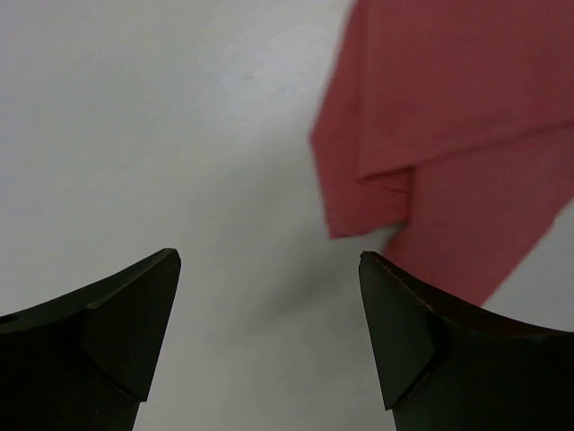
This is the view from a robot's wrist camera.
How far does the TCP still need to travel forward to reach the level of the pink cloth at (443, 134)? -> 0.131 metres
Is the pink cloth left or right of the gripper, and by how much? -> 0.125 metres right
